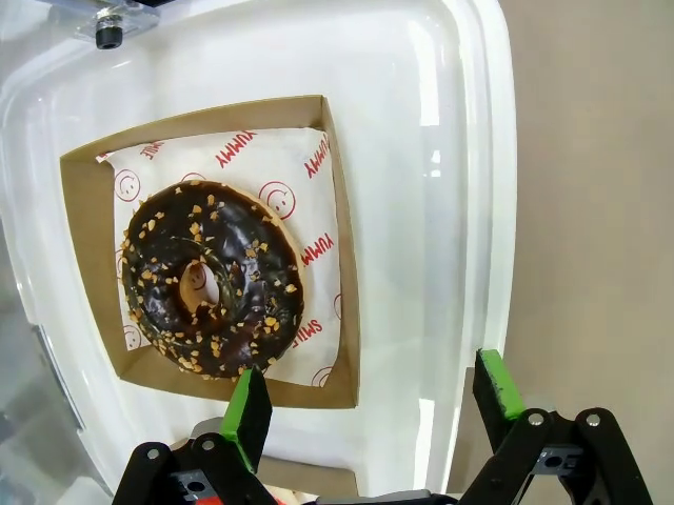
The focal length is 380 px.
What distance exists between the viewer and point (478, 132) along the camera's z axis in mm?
130

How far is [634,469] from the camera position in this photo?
0.063m

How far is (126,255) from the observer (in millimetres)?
160

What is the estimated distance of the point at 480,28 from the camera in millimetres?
116

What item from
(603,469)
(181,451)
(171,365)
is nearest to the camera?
(603,469)

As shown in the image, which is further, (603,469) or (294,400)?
(294,400)

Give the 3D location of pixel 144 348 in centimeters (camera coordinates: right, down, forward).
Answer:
(-11.4, 5.5, 20.6)

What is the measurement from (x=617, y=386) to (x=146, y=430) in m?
0.321

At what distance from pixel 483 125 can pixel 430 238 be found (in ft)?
0.179

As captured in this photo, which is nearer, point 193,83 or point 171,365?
point 193,83

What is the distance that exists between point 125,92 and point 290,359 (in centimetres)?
16.7

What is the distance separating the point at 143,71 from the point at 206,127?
0.054 meters

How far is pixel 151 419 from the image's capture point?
23.9cm

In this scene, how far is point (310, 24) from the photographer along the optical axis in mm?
139

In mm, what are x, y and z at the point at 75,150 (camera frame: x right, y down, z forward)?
(-129, -53, 153)

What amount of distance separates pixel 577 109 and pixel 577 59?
0.079 ft

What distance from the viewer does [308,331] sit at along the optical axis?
191 mm

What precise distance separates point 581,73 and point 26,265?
1.158 feet

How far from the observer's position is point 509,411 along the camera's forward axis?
0.100 m

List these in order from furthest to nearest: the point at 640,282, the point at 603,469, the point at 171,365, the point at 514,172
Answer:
the point at 171,365 → the point at 640,282 → the point at 514,172 → the point at 603,469

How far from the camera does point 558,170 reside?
147 millimetres

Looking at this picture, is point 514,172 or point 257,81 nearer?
point 514,172

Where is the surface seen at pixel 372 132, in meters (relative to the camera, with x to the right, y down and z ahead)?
(0.015, -0.052, 0.153)
